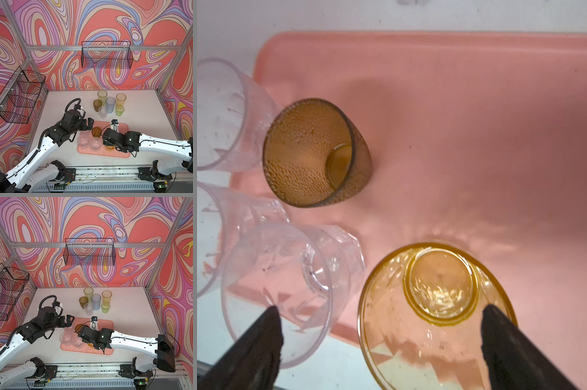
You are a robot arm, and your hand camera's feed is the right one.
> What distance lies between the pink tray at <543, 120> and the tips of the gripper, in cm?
About 20.4 cm from the pink tray at <543, 120>.
